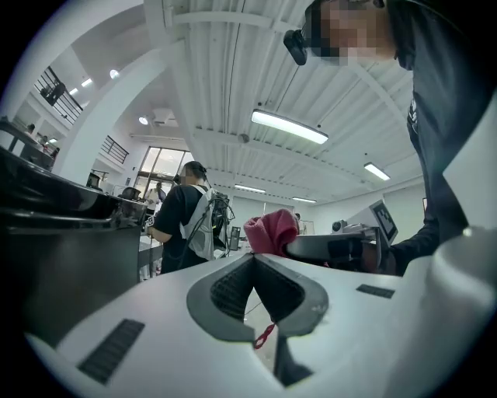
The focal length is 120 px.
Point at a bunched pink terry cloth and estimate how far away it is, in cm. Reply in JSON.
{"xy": [271, 232], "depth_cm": 13.2}
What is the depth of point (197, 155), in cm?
277.9
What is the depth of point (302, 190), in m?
4.470
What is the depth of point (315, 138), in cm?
158.3
